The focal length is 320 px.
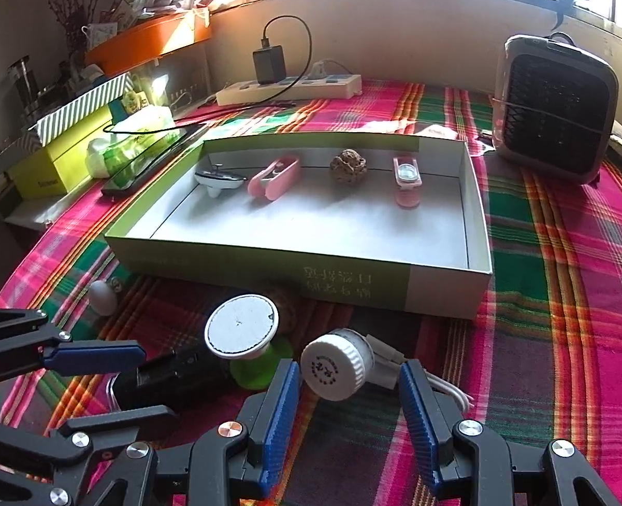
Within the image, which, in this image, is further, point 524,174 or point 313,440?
point 524,174

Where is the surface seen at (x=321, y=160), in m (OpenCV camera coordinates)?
(0.008, -0.081, 0.271)

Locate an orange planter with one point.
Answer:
(150, 40)

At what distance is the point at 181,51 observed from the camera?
20.21 inches

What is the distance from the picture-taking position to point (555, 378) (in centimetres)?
11.3

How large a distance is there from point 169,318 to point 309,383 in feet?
0.34

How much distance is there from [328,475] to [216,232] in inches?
7.12

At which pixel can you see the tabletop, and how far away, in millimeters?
[607, 303], 134 millimeters

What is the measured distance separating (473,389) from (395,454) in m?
0.05

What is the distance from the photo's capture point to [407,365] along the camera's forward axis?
0.11 meters

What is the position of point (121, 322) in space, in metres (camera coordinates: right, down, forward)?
(-0.129, 0.043, 0.184)

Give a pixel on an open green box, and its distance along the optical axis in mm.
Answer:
(266, 256), 156 mm

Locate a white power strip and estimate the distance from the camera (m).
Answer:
[295,93], 0.464 m

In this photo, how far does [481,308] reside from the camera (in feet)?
0.49

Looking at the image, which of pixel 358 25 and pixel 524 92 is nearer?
pixel 524 92

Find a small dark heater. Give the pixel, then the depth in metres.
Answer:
[556,106], 0.192 metres

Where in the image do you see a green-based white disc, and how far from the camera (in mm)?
[243,329], 127 mm

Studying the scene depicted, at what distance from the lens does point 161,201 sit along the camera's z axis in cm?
24.8

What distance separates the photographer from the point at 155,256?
188mm

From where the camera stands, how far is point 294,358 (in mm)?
149

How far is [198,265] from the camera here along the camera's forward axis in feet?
0.59

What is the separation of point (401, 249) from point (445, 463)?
5.59 inches

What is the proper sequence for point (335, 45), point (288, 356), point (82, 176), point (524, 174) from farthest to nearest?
1. point (335, 45)
2. point (82, 176)
3. point (524, 174)
4. point (288, 356)
